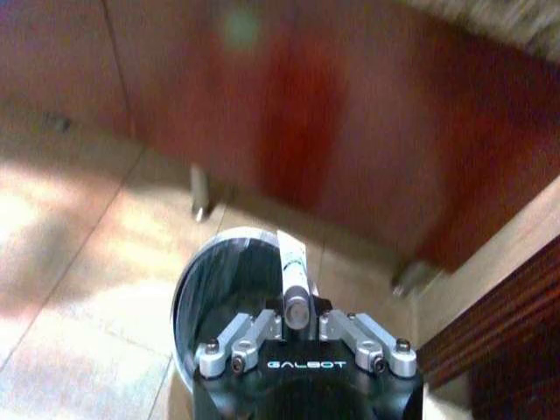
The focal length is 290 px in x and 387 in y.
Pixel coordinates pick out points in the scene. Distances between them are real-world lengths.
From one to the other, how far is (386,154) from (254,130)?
0.794ft

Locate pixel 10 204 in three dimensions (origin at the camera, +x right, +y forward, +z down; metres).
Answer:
(-0.671, 0.692, -0.022)

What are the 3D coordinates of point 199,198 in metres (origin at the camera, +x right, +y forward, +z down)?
(-0.224, 0.761, -0.036)

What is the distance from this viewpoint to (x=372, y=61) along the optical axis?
41.5 cm

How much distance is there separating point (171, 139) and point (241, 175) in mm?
158

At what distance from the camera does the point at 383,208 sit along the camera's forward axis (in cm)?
57.1

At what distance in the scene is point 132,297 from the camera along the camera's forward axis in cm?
66.0

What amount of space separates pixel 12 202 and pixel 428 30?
934 mm

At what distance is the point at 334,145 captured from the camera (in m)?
0.51

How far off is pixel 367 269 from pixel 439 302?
198 millimetres

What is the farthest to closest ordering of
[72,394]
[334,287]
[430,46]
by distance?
[334,287]
[72,394]
[430,46]

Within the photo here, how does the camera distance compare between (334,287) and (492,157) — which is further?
(334,287)

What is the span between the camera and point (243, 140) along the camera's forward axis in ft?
1.82

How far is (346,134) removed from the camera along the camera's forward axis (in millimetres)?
494

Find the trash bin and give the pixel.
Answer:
(229, 289)

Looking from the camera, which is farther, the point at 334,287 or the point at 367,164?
the point at 334,287

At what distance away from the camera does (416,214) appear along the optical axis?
1.825 feet

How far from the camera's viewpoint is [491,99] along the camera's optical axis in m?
0.40
